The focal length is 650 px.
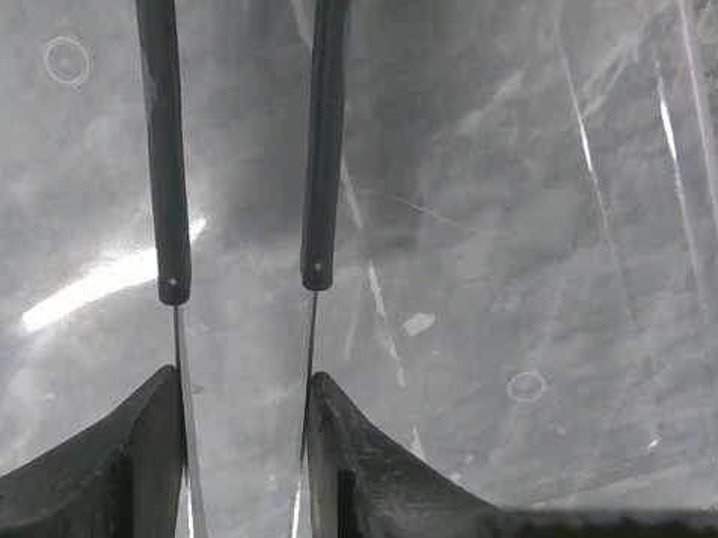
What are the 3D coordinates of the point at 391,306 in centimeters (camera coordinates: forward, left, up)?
(18.2, -0.8, -1.1)

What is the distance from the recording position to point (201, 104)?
15.4cm

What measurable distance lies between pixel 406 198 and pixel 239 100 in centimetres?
4.8

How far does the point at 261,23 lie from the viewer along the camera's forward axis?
0.482 ft

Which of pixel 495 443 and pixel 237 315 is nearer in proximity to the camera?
pixel 237 315

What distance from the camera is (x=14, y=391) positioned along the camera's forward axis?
18.8cm

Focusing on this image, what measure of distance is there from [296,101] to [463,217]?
52 millimetres

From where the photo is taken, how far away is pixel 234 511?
0.706ft

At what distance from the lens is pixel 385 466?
0.089 meters

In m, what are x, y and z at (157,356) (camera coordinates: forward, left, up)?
(0.185, 0.059, -0.026)

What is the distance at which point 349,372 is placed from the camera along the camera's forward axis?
19.1 centimetres

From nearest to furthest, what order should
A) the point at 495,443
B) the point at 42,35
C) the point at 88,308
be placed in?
the point at 42,35 < the point at 88,308 < the point at 495,443

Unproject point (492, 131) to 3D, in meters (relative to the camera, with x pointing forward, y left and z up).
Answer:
(0.162, -0.031, 0.032)

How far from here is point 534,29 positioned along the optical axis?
152 mm

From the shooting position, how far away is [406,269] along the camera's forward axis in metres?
0.177

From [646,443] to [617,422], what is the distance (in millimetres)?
14

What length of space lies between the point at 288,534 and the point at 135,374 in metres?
0.082

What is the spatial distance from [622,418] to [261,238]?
0.398 feet

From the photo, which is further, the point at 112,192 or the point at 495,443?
the point at 495,443

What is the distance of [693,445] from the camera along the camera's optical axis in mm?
210

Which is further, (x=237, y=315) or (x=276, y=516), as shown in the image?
(x=276, y=516)

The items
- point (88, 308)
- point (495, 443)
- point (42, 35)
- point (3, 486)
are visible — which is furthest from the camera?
point (495, 443)
